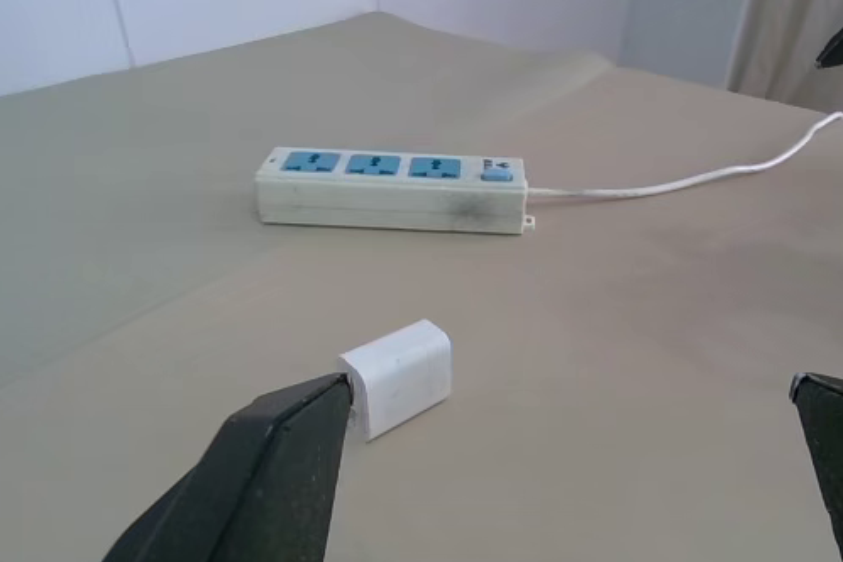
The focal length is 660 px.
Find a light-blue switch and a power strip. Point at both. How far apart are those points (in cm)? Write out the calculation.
Light-blue switch: at (363, 163), depth ~ 43.5 cm
Power strip: at (307, 185), depth ~ 41.4 cm
Gap across the image ~ 3.6 cm
Depth gap = 43.5 - 41.4 = 2.1 cm
Distance = sqrt(gap across the image**2 + depth gap**2) = sqrt(3.6**2 + 2.1**2) = 4.2 cm
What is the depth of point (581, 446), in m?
0.289
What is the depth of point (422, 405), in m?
0.294
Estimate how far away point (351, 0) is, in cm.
88.3
